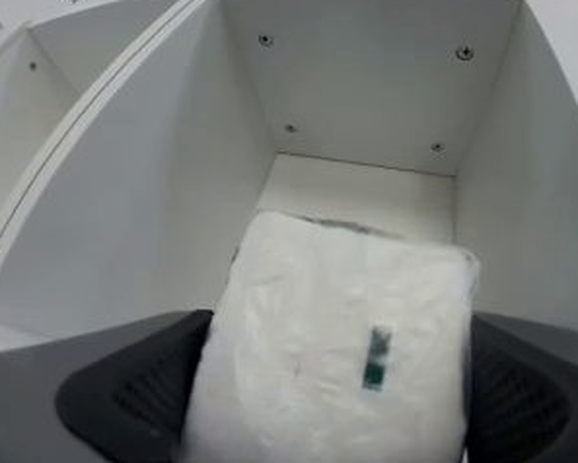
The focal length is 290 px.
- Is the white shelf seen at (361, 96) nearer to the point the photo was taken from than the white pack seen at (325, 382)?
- no
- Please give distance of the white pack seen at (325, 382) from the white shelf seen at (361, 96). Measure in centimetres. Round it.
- Approximately 27 centimetres.
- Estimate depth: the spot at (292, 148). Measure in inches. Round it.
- Approximately 15 inches.
